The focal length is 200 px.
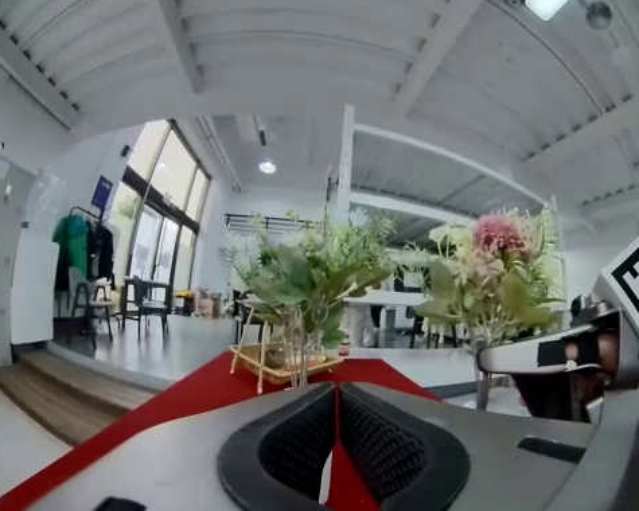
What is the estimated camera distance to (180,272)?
4.63 meters

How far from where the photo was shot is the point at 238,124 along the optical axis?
13.991 feet

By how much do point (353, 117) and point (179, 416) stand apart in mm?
1303

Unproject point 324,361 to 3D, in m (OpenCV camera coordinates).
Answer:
(0.013, 0.295, 0.519)

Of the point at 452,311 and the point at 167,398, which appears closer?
the point at 452,311

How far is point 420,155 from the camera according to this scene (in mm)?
1060

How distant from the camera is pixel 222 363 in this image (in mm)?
527

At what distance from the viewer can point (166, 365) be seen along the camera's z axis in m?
1.46

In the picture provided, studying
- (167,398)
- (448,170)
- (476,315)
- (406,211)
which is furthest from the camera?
(448,170)

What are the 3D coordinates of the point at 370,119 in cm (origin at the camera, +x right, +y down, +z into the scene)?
(46.3, -131.0, 174.4)

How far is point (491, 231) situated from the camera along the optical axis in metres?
0.15

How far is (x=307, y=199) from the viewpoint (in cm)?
657.6

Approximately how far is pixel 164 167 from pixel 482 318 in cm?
546.9

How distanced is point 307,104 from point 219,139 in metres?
4.20

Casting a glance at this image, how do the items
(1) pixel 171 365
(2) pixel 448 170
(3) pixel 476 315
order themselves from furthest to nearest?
(1) pixel 171 365
(2) pixel 448 170
(3) pixel 476 315

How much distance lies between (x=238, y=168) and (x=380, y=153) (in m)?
6.06

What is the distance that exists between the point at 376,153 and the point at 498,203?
3.801 feet

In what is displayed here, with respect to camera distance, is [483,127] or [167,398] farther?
[483,127]

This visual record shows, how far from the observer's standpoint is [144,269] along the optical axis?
11.364ft

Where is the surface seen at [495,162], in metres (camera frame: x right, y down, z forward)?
(2.023, -1.172, 1.835)

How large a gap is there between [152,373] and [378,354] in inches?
70.62

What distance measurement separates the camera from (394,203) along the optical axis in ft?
2.92

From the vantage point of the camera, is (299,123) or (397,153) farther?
(299,123)
